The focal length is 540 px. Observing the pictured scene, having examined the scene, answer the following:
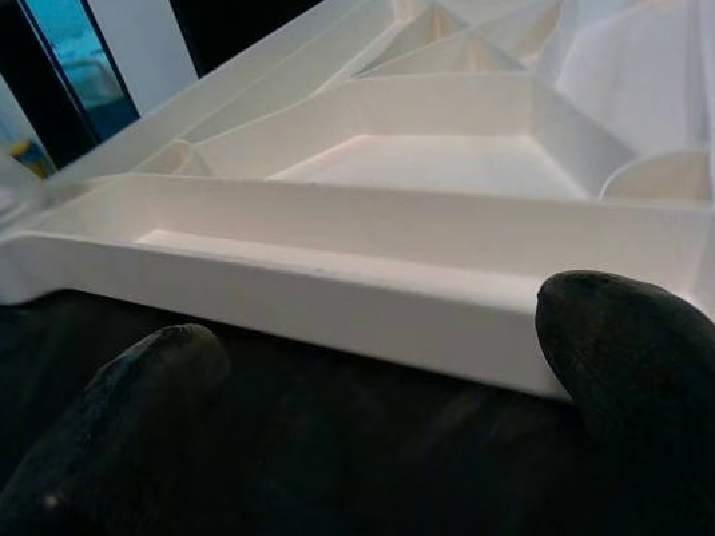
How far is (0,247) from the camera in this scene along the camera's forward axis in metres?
0.243

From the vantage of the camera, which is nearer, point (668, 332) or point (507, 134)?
point (668, 332)

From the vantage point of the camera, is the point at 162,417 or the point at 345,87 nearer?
the point at 162,417

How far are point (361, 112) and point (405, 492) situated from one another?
0.215 metres

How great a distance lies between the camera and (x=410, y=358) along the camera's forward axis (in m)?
0.167

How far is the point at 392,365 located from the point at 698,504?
11.7cm

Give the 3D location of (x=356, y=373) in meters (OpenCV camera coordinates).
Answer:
(0.000, 0.035, 0.180)

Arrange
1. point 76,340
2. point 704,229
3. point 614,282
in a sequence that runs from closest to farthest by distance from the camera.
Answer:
point 614,282, point 704,229, point 76,340

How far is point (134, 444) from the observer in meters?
0.067

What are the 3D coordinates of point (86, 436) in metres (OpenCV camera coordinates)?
(-0.033, 0.020, 0.065)

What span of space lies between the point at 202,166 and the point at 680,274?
21.7cm

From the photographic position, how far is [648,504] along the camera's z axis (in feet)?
0.240

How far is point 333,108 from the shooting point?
30.1 centimetres

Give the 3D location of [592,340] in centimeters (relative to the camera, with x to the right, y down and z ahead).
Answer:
(3.7, 1.1, 8.7)

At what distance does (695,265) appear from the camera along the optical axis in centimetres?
14.6

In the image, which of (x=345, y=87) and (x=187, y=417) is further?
(x=345, y=87)

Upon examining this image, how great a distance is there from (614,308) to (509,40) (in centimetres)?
29.8

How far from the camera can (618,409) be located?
80 mm

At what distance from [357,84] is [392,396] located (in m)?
0.188

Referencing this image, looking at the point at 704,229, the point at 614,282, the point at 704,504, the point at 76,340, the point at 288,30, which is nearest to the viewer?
the point at 704,504

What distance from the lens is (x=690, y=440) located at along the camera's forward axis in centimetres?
6.6

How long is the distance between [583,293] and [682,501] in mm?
33

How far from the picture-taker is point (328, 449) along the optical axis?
0.520 feet
